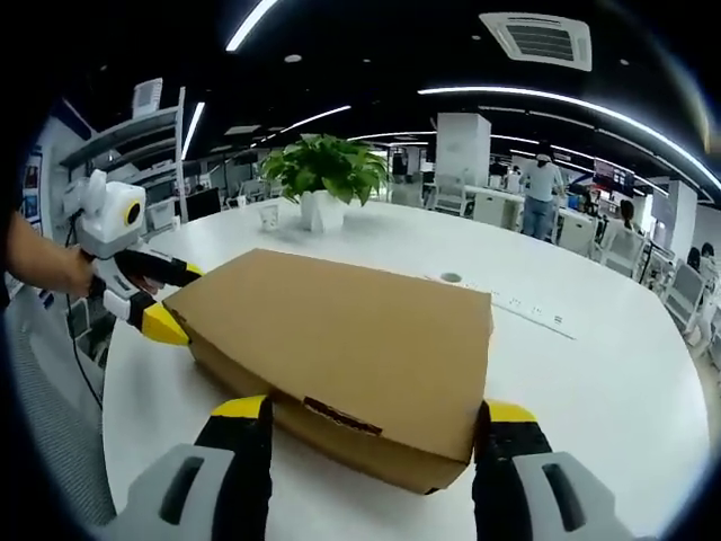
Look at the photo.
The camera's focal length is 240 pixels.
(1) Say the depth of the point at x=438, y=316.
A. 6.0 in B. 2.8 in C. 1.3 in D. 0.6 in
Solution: A
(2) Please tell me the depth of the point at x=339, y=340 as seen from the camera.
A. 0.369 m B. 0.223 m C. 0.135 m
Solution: C
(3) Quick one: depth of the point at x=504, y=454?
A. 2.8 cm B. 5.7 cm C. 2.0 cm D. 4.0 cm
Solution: B
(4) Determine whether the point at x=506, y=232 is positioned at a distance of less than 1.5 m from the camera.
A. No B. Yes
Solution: B
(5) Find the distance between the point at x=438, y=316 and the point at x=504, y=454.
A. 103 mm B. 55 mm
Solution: A
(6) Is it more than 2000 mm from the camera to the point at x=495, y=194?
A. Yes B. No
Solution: A
